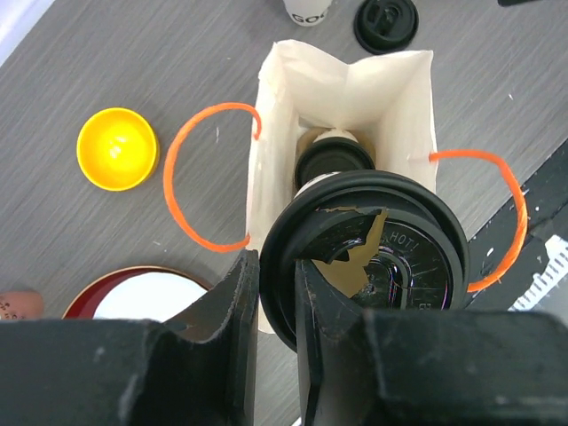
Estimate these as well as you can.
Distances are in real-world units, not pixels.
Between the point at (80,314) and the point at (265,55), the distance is 48 centimeters.
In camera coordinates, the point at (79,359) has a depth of 3 centimeters.
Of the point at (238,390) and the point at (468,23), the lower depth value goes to the point at (238,390).
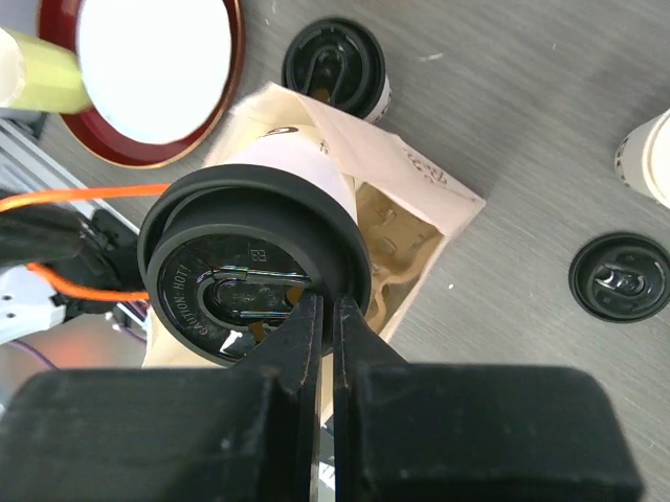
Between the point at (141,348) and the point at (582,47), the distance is 65 centimeters.
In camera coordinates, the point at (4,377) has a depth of 71 centimeters.
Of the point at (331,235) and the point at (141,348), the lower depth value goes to the point at (331,235).
